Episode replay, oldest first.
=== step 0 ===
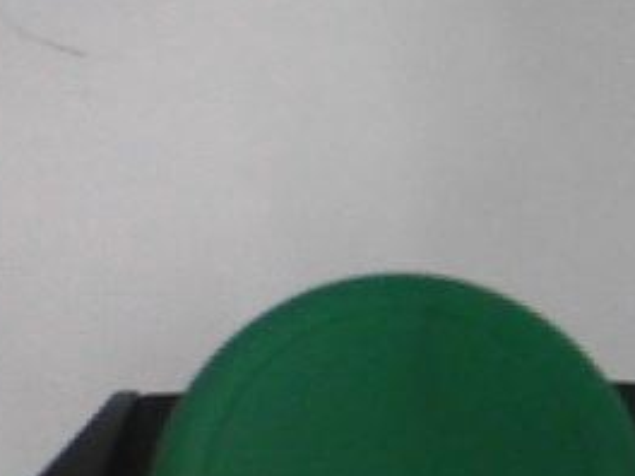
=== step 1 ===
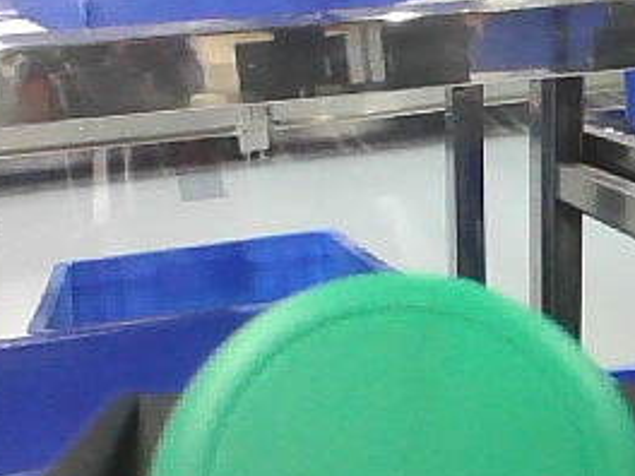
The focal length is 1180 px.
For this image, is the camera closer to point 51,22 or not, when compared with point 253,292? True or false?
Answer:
true
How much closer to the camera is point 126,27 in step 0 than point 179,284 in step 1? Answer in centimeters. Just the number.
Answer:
116
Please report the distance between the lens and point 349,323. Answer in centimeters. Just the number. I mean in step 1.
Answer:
9
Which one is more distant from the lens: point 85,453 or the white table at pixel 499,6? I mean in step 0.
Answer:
white table at pixel 499,6
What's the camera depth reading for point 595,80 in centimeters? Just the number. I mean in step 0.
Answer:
19
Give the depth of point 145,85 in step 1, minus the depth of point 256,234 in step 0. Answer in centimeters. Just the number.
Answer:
37
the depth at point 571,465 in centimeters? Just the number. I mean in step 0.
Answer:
8
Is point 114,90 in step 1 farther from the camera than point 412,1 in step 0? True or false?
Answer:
true
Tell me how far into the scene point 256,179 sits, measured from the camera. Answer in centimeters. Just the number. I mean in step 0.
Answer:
19
